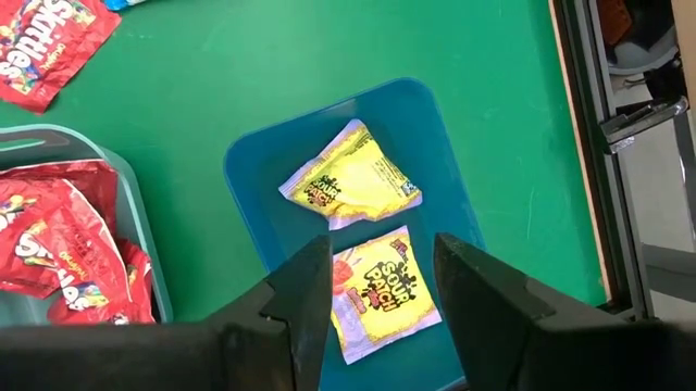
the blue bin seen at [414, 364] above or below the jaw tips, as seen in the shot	below
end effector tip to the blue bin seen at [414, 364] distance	210 mm
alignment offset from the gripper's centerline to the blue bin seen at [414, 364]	44 mm right and 168 mm down
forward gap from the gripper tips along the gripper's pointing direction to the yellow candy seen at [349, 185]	125 mm
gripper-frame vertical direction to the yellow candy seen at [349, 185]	down
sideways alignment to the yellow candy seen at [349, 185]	9 mm left
